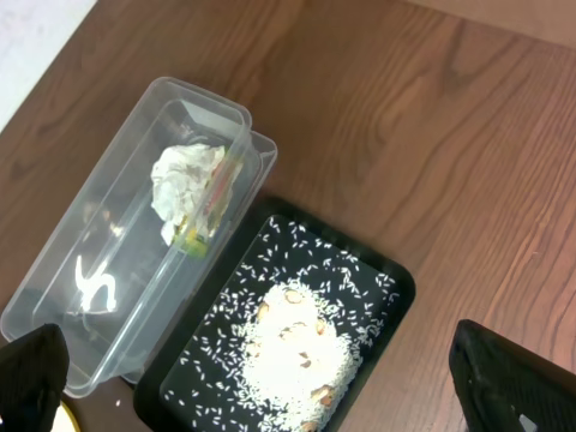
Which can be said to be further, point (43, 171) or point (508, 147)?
point (43, 171)

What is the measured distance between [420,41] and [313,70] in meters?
0.132

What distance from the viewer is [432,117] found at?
46.0 centimetres

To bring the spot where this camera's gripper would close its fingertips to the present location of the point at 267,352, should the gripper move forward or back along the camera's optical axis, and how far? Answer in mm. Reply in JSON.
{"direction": "forward", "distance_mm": 320}

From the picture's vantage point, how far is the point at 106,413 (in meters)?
0.426

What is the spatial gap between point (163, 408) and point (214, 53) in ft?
1.510

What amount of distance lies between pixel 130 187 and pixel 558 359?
1.550 feet

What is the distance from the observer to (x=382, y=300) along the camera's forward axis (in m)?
0.411

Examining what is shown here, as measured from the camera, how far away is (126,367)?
1.319 ft

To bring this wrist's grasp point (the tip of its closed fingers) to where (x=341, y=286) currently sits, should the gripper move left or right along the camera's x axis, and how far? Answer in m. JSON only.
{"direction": "right", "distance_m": 0.065}

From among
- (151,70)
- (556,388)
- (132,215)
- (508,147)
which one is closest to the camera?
(556,388)

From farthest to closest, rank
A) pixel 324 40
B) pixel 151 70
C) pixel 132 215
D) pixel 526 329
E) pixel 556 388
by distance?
pixel 151 70 → pixel 324 40 → pixel 132 215 → pixel 526 329 → pixel 556 388

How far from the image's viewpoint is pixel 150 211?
1.567ft

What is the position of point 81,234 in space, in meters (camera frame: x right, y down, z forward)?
(-0.232, 0.021, 0.415)

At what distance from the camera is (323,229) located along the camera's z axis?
1.439ft

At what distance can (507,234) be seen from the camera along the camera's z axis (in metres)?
0.411

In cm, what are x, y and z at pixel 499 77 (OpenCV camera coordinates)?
(23.7, -15.6, 45.9)

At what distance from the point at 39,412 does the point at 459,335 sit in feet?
0.321

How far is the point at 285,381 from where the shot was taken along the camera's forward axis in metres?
0.404

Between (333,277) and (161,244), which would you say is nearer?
(333,277)

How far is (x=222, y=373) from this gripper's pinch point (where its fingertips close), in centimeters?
35.5

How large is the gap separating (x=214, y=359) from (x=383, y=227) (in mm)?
234

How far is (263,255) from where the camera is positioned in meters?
0.445

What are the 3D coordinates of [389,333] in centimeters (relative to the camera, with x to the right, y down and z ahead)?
(10.0, 11.7, 40.0)

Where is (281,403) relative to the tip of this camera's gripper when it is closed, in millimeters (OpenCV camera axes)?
(2, 158, 304)

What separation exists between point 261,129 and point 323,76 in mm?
104
